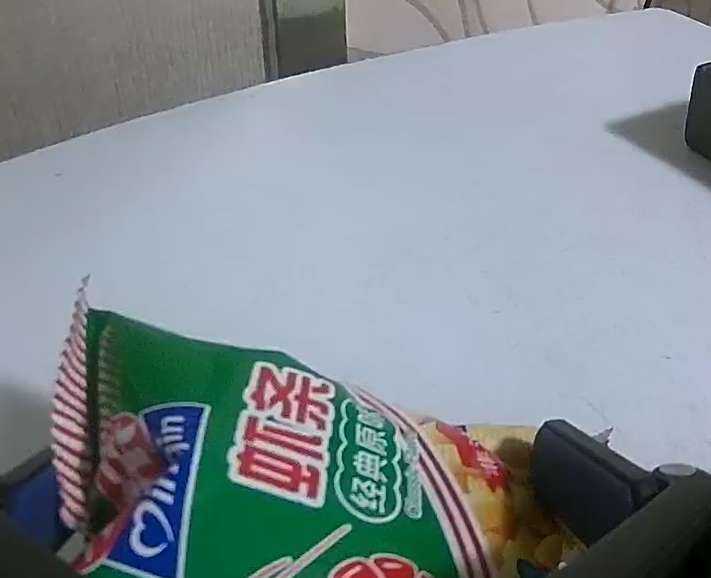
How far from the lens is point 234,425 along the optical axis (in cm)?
11.2

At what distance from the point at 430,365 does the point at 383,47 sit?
16.13 inches

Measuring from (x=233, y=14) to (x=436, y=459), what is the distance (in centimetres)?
37.2

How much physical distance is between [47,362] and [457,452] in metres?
0.145

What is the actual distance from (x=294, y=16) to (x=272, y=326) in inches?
11.24

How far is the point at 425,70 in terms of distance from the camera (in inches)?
15.18

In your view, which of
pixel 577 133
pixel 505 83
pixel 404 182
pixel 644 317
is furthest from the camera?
pixel 505 83

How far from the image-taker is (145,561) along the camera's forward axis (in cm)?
9.4

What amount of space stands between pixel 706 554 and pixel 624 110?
0.308 m

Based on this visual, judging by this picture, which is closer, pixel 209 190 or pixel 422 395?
pixel 422 395

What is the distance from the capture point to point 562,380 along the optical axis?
19.8cm

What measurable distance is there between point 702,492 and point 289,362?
0.257ft

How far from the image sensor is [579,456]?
0.391 feet

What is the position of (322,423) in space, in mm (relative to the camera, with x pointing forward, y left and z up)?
(118, 6, -24)

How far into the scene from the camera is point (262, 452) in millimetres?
109

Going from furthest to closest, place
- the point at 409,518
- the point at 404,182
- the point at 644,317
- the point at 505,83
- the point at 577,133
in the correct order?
the point at 505,83 > the point at 577,133 > the point at 404,182 > the point at 644,317 > the point at 409,518

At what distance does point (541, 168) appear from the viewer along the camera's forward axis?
0.295 m

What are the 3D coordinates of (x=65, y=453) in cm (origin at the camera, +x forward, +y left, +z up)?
(11.6, 5.3, -3.1)

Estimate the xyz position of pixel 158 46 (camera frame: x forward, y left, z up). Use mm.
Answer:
(405, 125, 155)

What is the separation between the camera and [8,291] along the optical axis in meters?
0.237

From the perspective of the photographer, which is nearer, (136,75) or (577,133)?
(577,133)

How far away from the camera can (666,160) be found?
304 mm

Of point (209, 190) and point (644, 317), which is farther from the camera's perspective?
point (209, 190)
